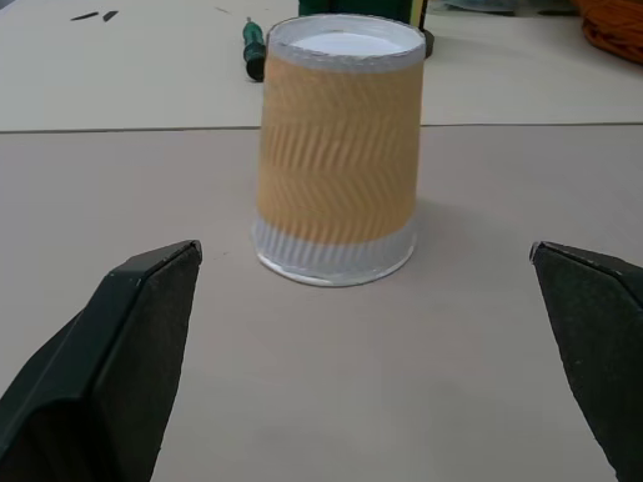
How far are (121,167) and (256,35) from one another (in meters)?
0.196

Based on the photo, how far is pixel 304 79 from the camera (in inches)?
6.21

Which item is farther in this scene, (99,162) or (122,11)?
(122,11)

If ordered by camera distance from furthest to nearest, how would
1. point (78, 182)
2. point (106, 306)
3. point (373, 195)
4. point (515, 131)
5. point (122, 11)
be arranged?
point (122, 11) → point (515, 131) → point (78, 182) → point (373, 195) → point (106, 306)

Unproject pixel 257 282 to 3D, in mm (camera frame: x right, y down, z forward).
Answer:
(-25, 16, 191)

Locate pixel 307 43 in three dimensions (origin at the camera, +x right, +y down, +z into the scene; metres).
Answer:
(-0.005, -0.067, 0.166)

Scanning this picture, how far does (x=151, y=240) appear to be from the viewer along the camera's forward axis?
210 millimetres

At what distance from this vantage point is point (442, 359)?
162 mm

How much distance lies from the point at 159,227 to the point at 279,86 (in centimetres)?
9.1

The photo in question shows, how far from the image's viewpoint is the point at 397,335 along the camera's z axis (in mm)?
170

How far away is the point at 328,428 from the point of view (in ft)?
0.458

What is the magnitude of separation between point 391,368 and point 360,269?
0.146 feet

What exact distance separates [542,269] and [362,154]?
0.273 ft

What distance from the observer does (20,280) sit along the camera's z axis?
18.9 cm

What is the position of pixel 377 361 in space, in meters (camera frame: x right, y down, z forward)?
(0.018, 0.039, 0.161)

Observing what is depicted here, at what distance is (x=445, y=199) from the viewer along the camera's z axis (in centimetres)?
23.9

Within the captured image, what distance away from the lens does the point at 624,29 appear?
0.391 meters

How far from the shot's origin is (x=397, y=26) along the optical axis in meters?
0.174

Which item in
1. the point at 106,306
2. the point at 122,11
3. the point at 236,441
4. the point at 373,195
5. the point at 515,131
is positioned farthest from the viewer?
the point at 122,11

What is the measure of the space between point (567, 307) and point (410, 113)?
3.97 inches

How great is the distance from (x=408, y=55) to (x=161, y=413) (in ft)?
0.429

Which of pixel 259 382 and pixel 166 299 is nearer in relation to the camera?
pixel 166 299

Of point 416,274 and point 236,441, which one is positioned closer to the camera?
point 236,441
